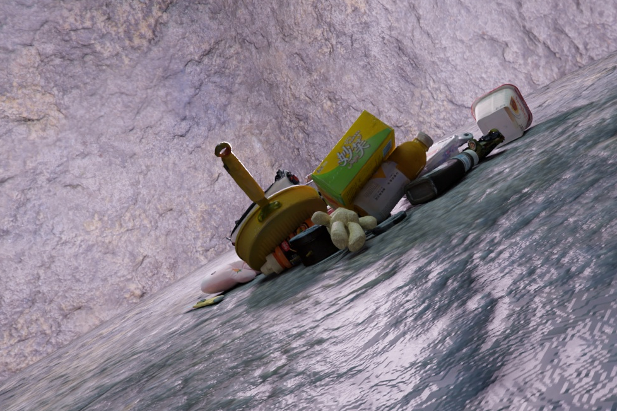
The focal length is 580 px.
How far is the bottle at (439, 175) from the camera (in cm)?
106.4
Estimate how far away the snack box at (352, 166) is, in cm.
109.3
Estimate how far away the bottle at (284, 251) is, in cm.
109.4
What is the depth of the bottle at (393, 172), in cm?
105.9
